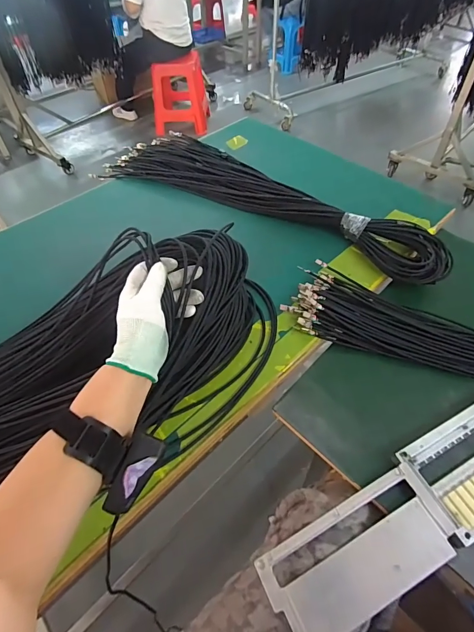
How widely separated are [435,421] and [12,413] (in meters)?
0.526

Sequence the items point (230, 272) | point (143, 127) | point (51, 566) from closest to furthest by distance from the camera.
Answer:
point (51, 566), point (230, 272), point (143, 127)

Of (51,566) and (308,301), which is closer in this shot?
(51,566)

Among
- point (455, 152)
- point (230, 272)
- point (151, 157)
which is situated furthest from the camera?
point (455, 152)

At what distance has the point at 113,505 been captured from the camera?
35.3cm

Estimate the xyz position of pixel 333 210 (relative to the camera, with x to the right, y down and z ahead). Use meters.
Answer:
(0.179, -0.198, 0.661)

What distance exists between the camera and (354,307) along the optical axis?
22.26 inches

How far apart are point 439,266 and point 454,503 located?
0.336 metres

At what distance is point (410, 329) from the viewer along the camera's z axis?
21.57 inches

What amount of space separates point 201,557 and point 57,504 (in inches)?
35.07

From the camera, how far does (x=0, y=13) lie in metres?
1.692

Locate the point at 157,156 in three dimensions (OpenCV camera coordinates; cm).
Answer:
(-19.0, -38.2, 83.1)

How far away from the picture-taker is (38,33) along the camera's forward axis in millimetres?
1844

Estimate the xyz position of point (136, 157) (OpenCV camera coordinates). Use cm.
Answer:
(-24.2, -38.6, 84.7)

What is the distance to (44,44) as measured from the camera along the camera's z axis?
188.9 centimetres

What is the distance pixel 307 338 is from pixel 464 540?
10.65 inches

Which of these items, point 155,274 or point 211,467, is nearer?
point 155,274

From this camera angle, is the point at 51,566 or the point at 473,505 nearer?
the point at 51,566

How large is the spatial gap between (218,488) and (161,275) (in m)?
0.869

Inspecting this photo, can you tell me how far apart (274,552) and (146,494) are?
150 mm

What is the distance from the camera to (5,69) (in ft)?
6.099

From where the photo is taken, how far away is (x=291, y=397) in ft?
1.650

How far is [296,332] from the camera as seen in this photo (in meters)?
0.544
